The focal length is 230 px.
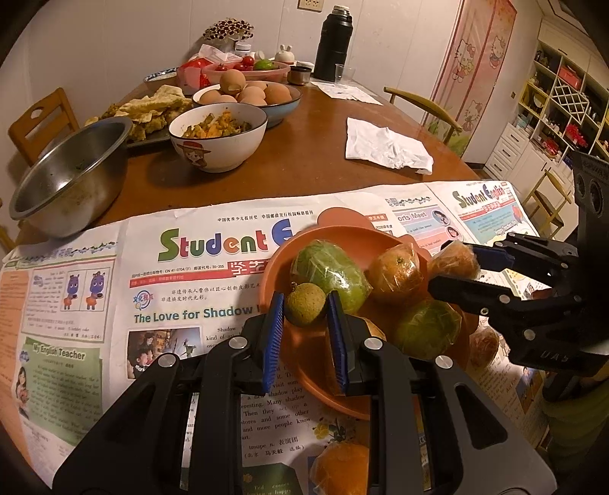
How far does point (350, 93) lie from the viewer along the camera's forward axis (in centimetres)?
57.4

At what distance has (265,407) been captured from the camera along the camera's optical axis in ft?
0.376

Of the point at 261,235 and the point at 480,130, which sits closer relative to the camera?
the point at 261,235

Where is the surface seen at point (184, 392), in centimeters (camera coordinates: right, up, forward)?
(-3.9, -4.9, 5.9)

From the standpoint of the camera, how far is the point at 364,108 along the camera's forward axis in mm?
492

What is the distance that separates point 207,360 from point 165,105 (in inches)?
15.31

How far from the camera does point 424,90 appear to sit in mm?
1189

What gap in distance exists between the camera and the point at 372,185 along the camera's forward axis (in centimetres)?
27.3

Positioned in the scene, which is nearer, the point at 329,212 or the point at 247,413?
the point at 247,413

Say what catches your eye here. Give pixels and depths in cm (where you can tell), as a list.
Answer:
- steel bowl (68, 178)
- small brown-green fruit (305, 309): 10.9 cm
- orange plate (342, 237): 18.1 cm

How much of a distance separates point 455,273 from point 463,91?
6.713ft

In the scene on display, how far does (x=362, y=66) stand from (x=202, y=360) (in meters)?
1.384

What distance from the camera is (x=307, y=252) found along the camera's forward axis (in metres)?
0.144

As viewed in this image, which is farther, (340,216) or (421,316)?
(340,216)

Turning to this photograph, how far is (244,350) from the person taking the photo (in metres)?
0.075

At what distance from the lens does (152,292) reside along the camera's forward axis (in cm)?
14.5

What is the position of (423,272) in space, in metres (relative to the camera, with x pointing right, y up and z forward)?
(0.095, -0.023, 0.170)

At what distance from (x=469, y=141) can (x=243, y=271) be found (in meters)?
2.544
